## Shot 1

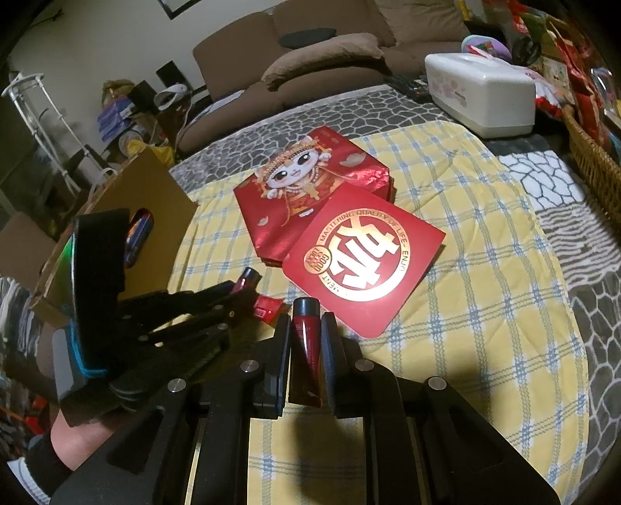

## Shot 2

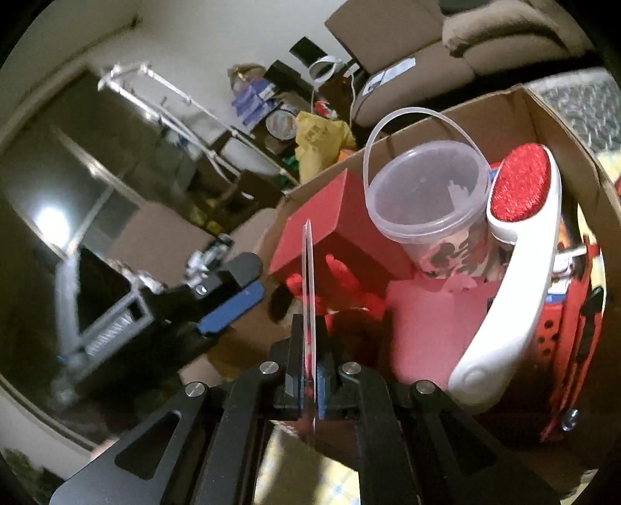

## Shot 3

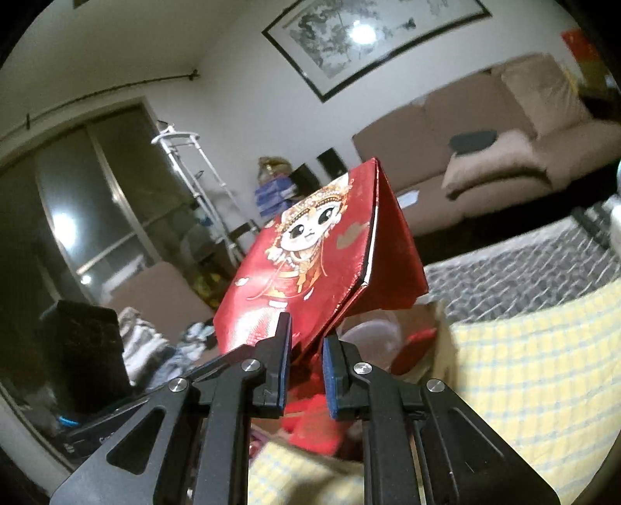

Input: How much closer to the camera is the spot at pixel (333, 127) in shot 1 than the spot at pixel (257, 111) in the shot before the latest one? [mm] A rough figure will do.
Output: 1083 mm
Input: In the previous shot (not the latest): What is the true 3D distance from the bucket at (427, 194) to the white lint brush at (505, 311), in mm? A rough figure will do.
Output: 137 mm
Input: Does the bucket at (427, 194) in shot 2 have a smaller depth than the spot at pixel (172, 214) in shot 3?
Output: yes
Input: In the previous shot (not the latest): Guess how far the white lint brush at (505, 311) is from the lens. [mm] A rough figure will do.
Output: 72 mm
